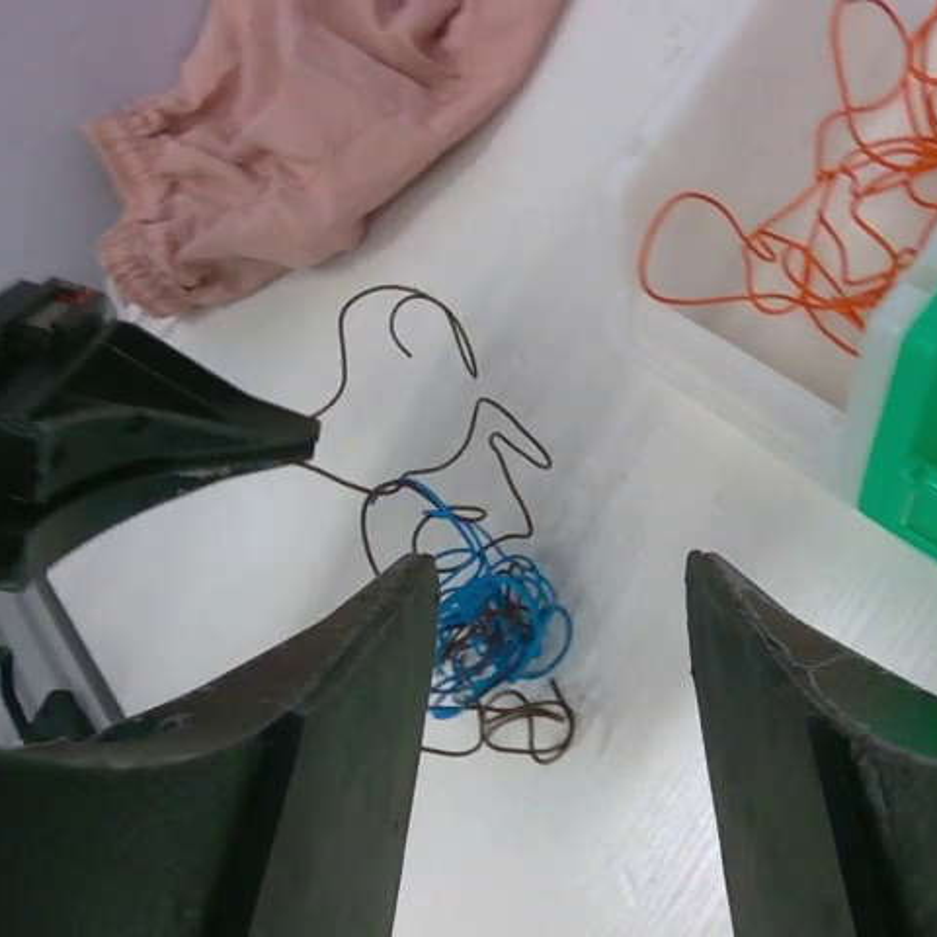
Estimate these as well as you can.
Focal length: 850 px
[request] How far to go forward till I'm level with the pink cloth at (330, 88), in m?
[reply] Approx. 0.343 m
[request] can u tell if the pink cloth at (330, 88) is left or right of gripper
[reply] Left
